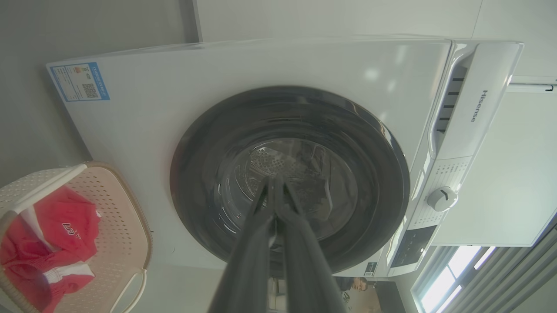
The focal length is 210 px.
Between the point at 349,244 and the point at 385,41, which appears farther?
the point at 349,244

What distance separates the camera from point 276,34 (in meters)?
0.89

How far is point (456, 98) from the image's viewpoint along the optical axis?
35.1 centimetres

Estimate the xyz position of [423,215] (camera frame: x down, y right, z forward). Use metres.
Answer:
(0.115, 0.332, 0.485)

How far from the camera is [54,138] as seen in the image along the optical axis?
42.3 centimetres

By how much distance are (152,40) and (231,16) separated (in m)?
0.35

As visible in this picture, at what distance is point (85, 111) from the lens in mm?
424

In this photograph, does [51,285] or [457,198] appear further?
[457,198]

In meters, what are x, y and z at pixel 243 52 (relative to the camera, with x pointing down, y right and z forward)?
(-0.183, -0.058, 0.340)

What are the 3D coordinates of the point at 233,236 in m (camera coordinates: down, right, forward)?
(0.172, -0.111, 0.522)

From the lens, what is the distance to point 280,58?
1.113ft

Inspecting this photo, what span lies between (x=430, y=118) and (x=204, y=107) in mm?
402

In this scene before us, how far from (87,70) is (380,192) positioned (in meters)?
0.60

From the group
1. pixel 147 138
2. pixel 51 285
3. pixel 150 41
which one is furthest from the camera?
pixel 150 41

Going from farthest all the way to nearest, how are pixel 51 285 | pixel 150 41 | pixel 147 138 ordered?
pixel 150 41
pixel 147 138
pixel 51 285

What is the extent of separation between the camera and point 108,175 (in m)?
0.42

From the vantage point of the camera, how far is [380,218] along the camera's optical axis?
44.4cm

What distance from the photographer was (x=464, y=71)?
1.080ft

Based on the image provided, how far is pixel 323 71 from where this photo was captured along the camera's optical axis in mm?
342

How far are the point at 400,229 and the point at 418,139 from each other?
9.31 inches

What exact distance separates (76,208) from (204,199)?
10.06 inches

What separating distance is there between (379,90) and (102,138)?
56.4 centimetres
